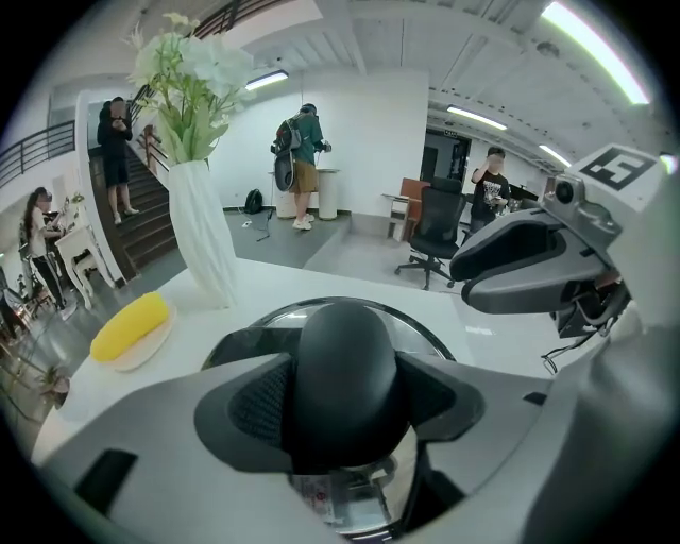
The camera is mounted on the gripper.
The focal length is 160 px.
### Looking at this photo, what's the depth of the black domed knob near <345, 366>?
~85 mm

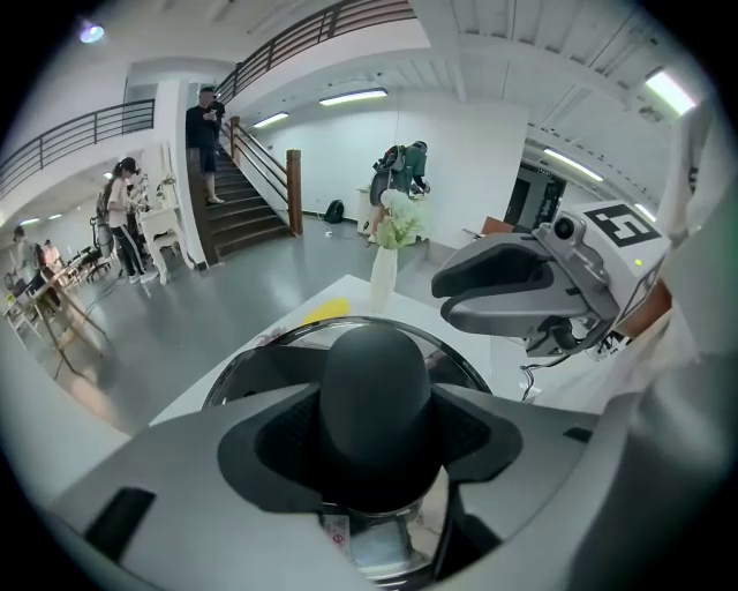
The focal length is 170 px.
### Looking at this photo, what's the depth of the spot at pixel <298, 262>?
~1925 mm

